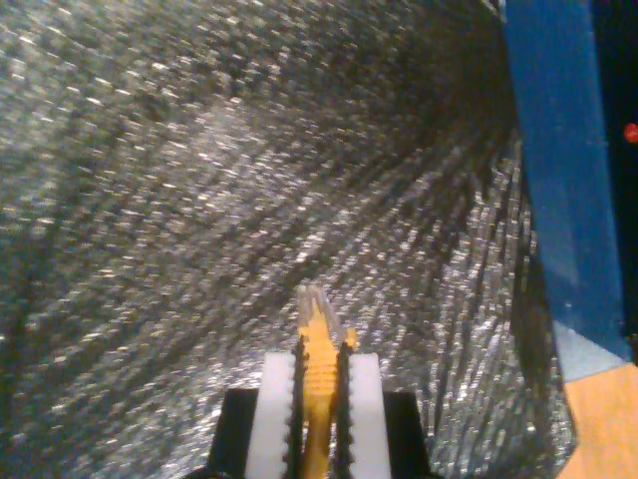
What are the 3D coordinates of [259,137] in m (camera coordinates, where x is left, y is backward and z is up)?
(0.031, -0.286, 0.047)

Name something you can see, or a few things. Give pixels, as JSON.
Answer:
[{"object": "clear plug", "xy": [317, 304]}]

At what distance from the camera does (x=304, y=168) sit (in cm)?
29.4

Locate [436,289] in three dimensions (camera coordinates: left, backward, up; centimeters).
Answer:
(-5.7, -31.8, -2.7)

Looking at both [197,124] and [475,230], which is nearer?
[197,124]

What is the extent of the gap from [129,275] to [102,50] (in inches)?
3.92

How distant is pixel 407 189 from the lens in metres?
0.31

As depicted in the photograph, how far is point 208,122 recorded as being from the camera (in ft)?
0.92

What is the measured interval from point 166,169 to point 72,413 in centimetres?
11.9

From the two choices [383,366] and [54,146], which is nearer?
[54,146]

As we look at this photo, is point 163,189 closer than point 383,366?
Yes

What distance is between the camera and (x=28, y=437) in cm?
27.4

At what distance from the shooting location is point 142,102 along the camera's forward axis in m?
0.27

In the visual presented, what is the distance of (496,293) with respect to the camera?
327 mm

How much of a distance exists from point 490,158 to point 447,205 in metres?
0.03

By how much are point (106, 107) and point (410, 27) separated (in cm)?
14.7

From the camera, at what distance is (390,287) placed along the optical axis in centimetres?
31.1

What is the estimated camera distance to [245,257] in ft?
0.95
